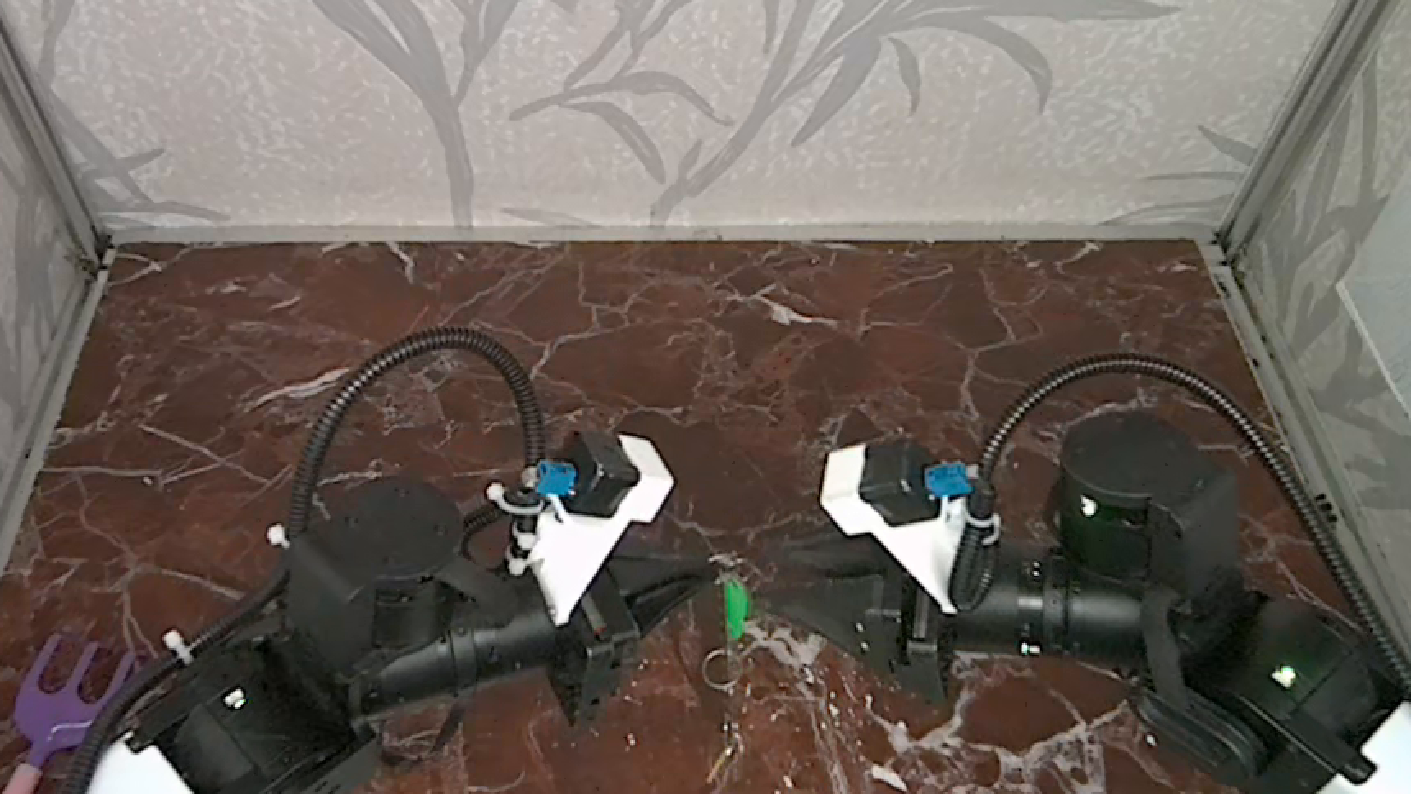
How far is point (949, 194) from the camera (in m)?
1.256
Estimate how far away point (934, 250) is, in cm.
124.6
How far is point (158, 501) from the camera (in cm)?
104.4
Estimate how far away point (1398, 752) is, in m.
0.484
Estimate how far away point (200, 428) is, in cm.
108.9
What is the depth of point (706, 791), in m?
0.881
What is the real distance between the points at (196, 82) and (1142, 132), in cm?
91.9
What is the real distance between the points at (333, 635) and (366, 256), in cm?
76.3
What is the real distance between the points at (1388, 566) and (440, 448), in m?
0.842
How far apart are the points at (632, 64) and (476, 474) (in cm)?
40.5
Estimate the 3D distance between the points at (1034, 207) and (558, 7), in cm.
55.2
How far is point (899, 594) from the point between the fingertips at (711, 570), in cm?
10.8
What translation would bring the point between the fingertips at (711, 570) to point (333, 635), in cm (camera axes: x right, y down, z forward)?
-17.0, 0.0, -14.7
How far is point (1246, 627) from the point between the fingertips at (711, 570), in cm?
25.6
